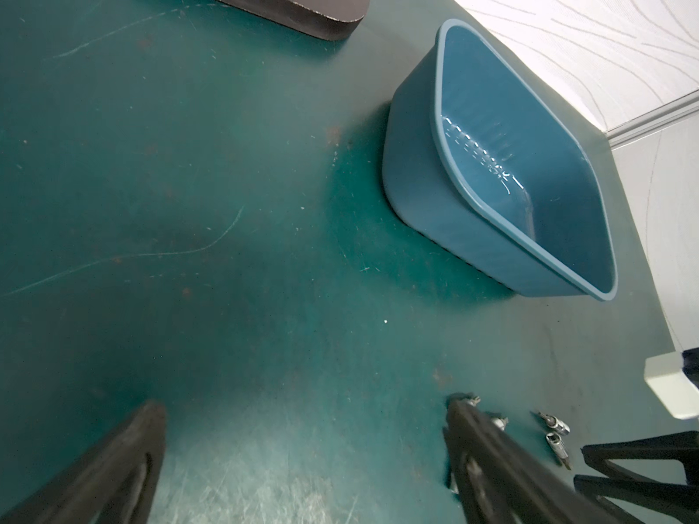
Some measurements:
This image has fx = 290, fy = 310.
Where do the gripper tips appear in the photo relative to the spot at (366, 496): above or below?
The gripper tips appear above the spot at (366, 496) in the photo.
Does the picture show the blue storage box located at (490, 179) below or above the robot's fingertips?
The blue storage box located at (490, 179) appears above the robot's fingertips in the picture.
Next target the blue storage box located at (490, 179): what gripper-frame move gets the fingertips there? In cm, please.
19.1 centimetres to the right, 1.6 centimetres up and 24.5 centimetres forward to reach the blue storage box located at (490, 179).
